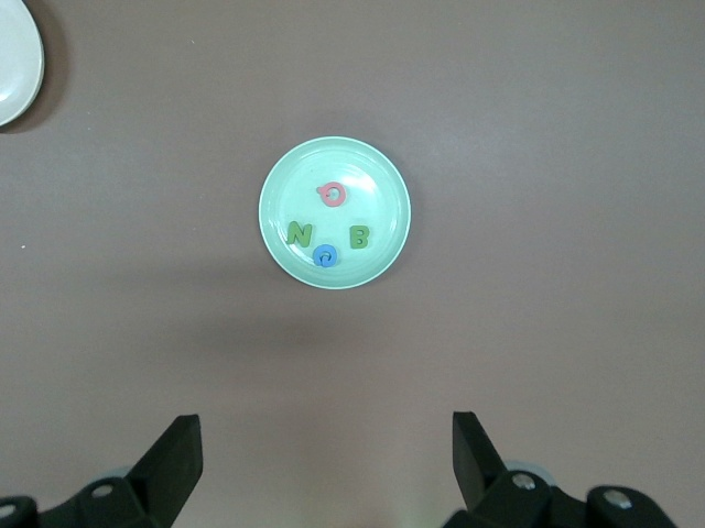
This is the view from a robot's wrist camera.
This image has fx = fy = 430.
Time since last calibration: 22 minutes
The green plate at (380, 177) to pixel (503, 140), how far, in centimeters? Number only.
16.9

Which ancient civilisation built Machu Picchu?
The Inca

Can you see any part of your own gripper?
Yes, my black gripper fingers are visible.

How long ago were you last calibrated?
22 minutes ago

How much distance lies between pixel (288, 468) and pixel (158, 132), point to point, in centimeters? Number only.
51.9

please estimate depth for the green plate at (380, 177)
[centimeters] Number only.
56.3

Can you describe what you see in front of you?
I see a mint-green plate holding four colourful letter shapes on a plain grey-brown surface, with part of a white dish at the upper left and my black gripper fingers at the bottom.

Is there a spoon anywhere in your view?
No, I don't see a spoon.

